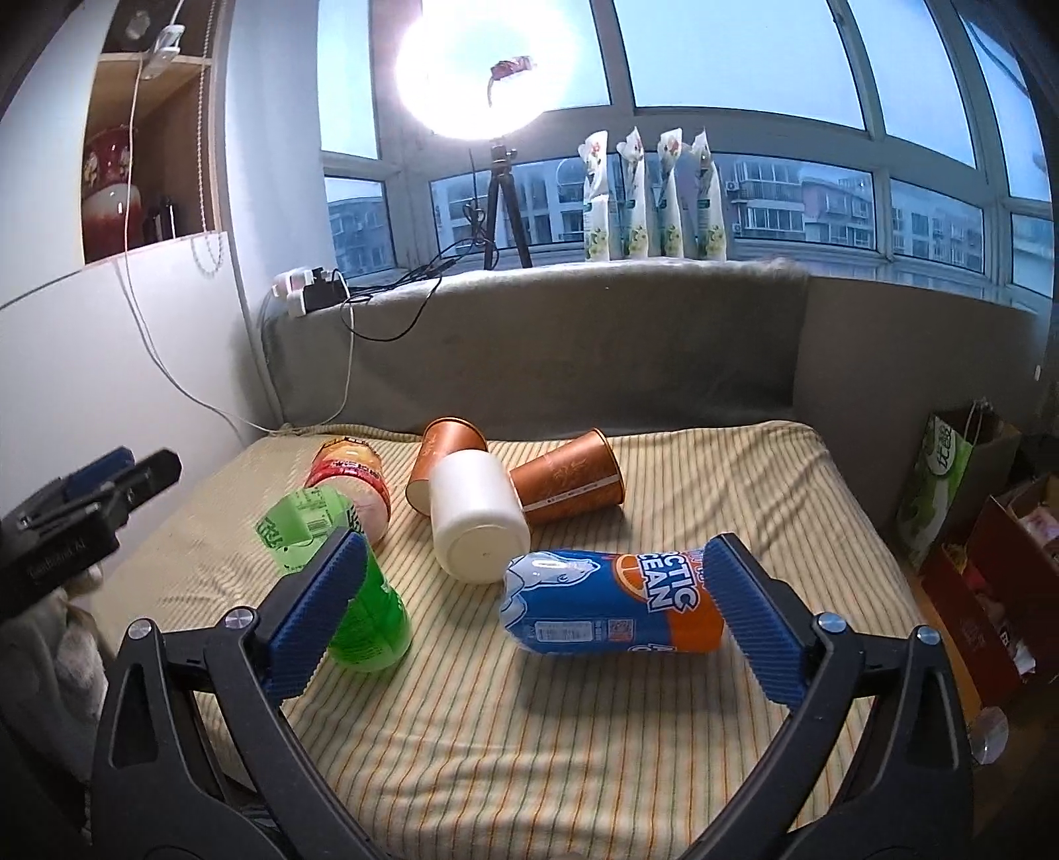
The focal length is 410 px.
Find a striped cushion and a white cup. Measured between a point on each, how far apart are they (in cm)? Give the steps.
Striped cushion: at (480, 747), depth: about 16.7 cm
White cup: at (480, 526), depth: about 26.4 cm
Gap across the image: about 10.7 cm
Depth gap = 26.4 - 16.7 = 9.7 cm
Distance = sqrt(gap across the image^2 + depth gap^2) = sqrt(10.7^2 + 9.7^2) = 14.4 cm
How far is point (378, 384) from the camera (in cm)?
56.5
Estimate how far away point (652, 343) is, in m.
0.473
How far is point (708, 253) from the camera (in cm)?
56.7
